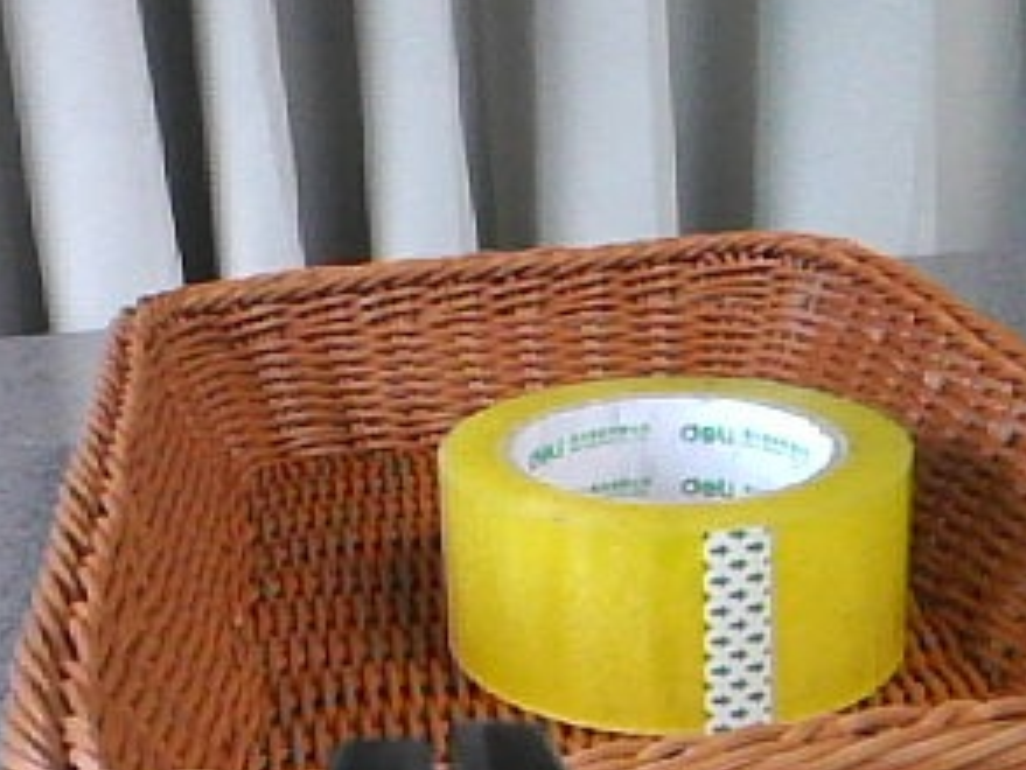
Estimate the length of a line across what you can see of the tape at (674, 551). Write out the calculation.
Actual size ≈ 10.2 cm
Edge pixels: (446, 556), (905, 556)
Apparent size = 905 - 446 = 459 px
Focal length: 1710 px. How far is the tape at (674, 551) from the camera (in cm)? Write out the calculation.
Depth = focal length * actual size / apparent size = 1710 * 10.2 / 459 = 38.0 cm
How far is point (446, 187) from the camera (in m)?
0.739
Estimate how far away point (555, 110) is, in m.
0.754
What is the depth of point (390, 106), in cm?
72.6
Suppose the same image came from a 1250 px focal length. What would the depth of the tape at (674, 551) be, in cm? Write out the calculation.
Depth = focal length * actual size / apparent size = 1250 * 10.2 / 459 = 27.8 cm
